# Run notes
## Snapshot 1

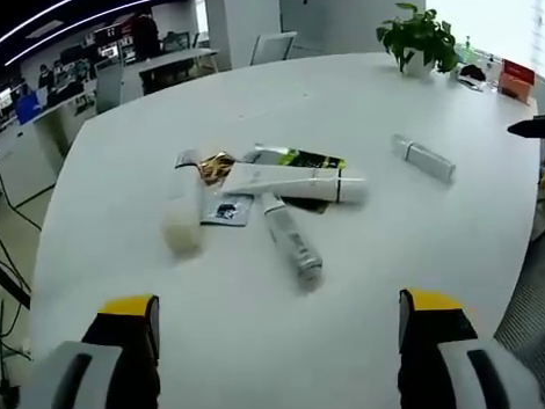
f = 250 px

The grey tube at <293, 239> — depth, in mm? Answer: 235
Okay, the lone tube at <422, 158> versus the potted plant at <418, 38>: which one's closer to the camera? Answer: lone tube
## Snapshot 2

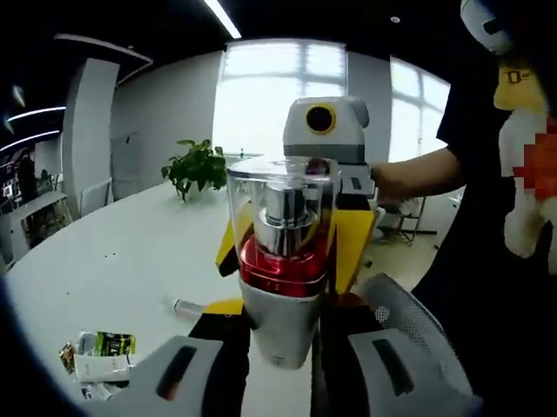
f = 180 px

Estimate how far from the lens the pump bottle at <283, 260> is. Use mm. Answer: 65
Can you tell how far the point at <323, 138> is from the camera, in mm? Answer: 155
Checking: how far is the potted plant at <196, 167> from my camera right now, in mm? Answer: 828
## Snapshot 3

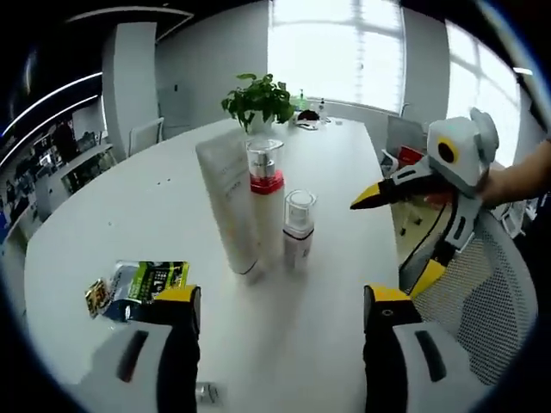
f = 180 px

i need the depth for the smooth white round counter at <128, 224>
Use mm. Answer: 310
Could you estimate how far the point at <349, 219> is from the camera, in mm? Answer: 341
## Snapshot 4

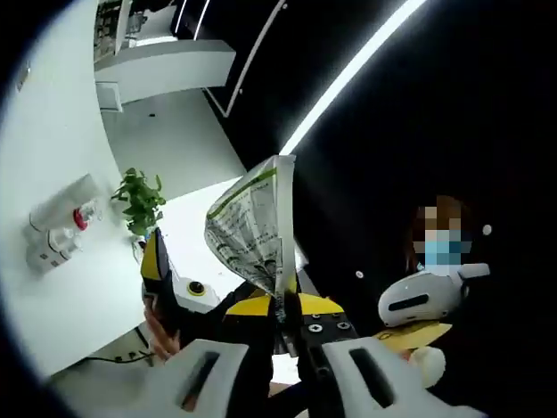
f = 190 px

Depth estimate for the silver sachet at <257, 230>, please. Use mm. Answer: 130
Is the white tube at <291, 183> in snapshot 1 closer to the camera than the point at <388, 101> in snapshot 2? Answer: Yes.
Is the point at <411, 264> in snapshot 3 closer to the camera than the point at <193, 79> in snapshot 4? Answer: Yes.
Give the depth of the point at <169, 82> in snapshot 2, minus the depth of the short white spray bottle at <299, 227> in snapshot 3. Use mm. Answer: 1809
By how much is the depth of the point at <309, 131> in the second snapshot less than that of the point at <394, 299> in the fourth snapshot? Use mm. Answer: 75
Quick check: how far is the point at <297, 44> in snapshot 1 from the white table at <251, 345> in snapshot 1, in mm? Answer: 3876
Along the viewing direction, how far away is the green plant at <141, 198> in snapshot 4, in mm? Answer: 801
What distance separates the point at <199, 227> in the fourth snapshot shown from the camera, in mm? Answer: 2440
